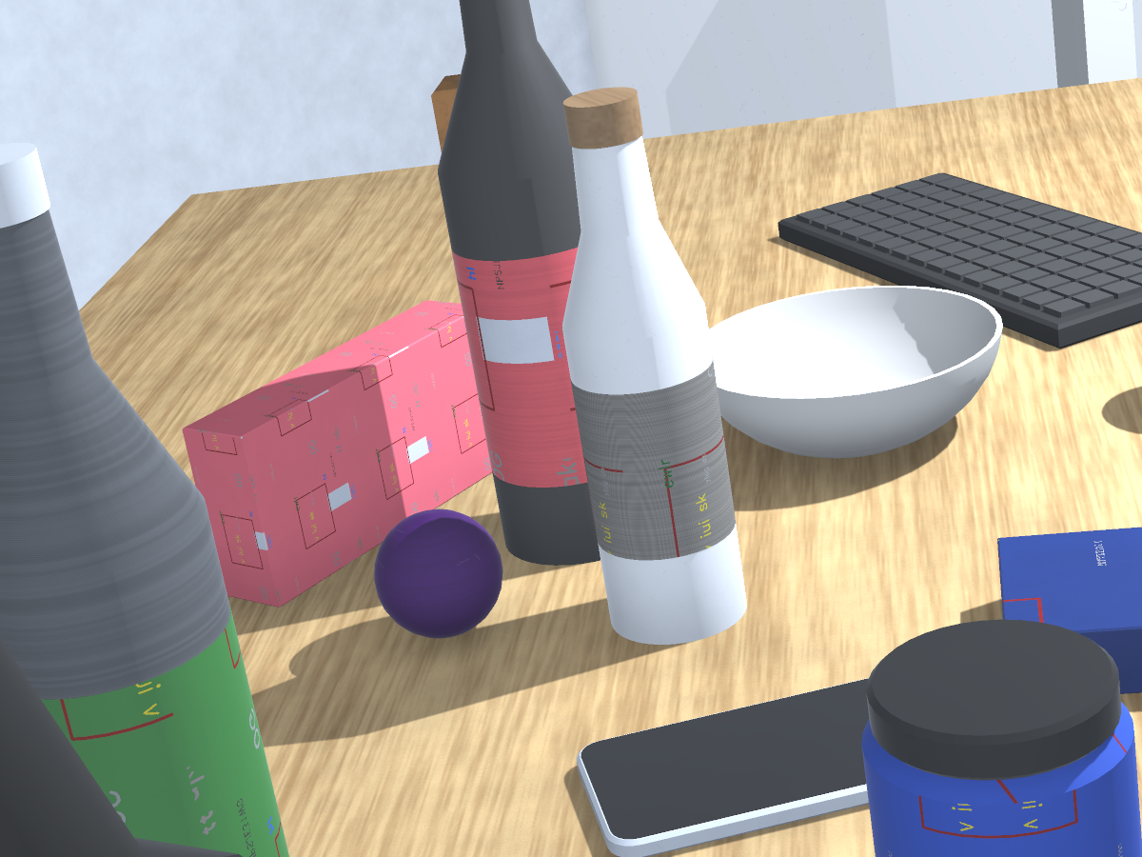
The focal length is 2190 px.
In the real scene, the bottle at pixel (645, 394) and the box at pixel (340, 452) are separated by 0.21 metres, point to point.
The box at pixel (340, 452) is at a depth of 1.05 metres.
From the lens, the bowl at pixel (853, 360) is about 1.16 metres away.
